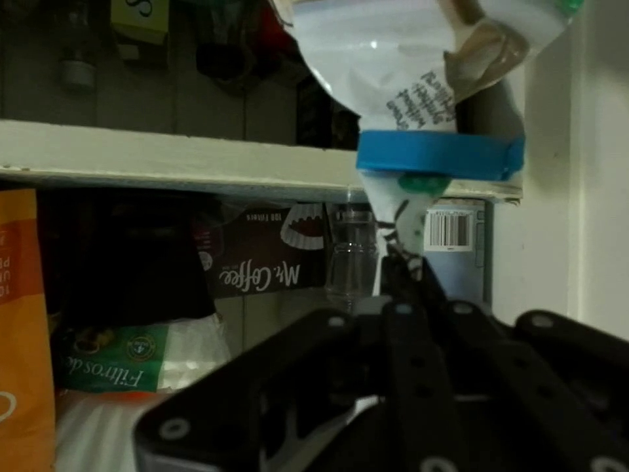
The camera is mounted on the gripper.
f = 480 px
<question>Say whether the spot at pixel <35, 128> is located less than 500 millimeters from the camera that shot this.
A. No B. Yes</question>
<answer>B</answer>
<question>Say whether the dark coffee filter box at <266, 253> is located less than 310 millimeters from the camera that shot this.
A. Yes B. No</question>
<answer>B</answer>
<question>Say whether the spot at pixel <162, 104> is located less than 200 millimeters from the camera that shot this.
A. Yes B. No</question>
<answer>B</answer>
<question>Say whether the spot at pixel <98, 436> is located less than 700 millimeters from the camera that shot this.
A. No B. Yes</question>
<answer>B</answer>
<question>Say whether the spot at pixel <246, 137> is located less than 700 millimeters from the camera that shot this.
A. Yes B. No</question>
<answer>A</answer>
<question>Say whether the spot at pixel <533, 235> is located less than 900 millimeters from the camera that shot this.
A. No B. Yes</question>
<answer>B</answer>
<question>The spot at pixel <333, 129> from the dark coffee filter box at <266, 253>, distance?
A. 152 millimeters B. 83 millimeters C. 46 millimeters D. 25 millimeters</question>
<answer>A</answer>
